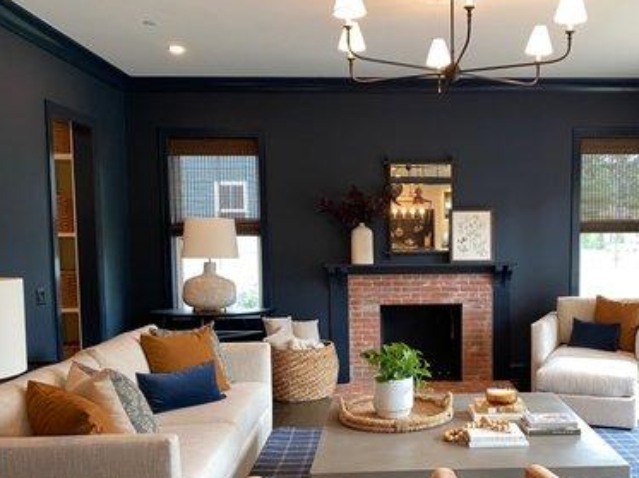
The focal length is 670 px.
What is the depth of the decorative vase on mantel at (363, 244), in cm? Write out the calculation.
Edge pixels: (361, 222), (363, 265)
Real span ≈ 38.7 cm
Apparent span = √((363 - 361)² + (265 - 222)²) = 43 px
Depth = focal length × real span / apparent span = 670 × 38.7 / 43 = 603.0 cm
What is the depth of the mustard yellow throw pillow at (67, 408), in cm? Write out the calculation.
Edge pixels: (26, 417), (106, 417)
Real span ≈ 30.2 cm
Apparent span = 106 - 26 = 80 px
Depth = focal length × real span / apparent span = 670 × 30.2 / 80 = 252.9 cm
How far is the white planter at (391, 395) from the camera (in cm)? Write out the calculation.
Edge pixels: (393, 379), (393, 419)
Real span ≈ 20.0 cm
Apparent span = 419 - 379 = 40 px
Depth = focal length × real span / apparent span = 670 × 20.0 / 40 = 335.0 cm
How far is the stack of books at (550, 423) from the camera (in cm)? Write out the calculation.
Edge pixels: (519, 423), (580, 423)
Real span ≈ 29.2 cm
Apparent span = 580 - 519 = 61 px
Depth = focal length × real span / apparent span = 670 × 29.2 / 61 = 320.7 cm
